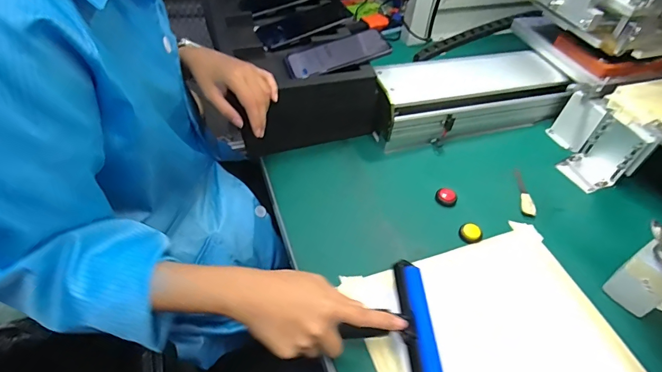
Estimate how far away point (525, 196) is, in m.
0.612
